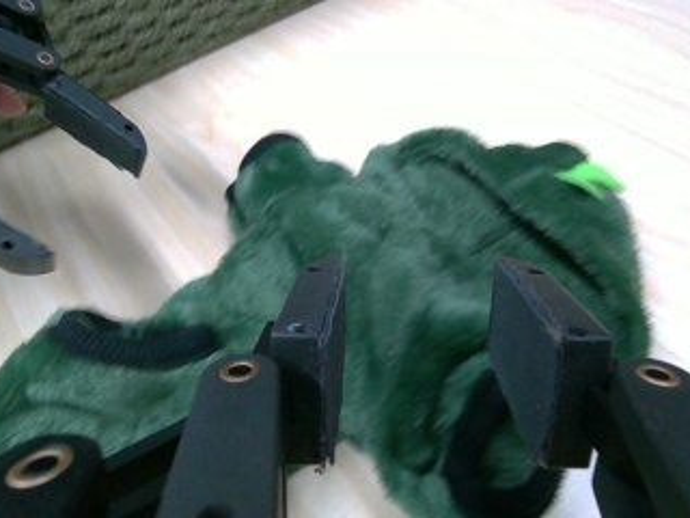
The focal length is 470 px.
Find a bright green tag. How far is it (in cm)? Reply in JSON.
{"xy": [587, 180], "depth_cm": 18.4}
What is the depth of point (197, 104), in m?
0.30
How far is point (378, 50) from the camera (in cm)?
31.8
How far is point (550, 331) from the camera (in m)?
0.07
